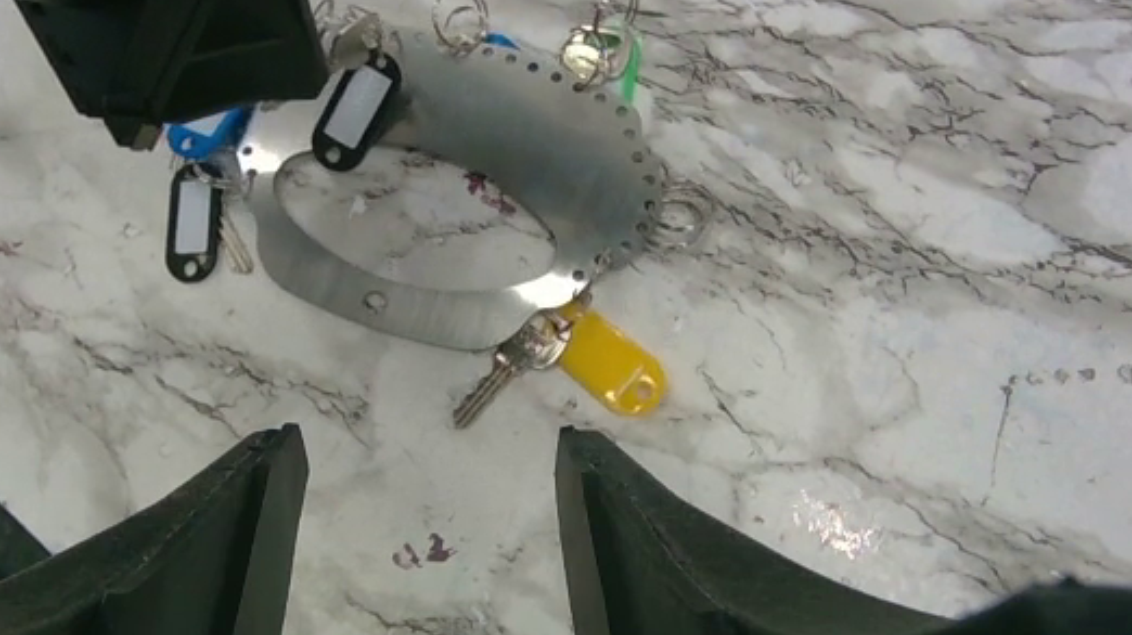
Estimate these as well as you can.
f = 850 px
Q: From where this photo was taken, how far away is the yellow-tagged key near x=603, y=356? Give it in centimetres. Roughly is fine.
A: 30cm
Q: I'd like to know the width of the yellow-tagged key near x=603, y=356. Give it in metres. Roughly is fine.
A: 0.02m
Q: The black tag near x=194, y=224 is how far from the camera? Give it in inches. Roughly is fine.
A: 13in
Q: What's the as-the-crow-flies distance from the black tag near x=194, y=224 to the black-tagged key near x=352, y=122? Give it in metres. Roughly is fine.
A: 0.08m
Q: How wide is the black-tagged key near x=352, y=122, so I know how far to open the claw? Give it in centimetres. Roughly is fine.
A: 2cm
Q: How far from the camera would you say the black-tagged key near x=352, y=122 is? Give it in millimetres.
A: 327mm
